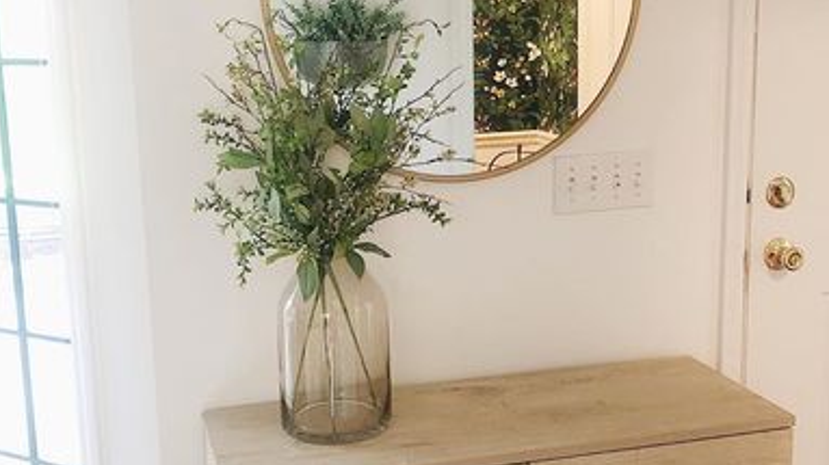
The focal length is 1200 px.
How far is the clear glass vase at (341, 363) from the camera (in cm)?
214.8
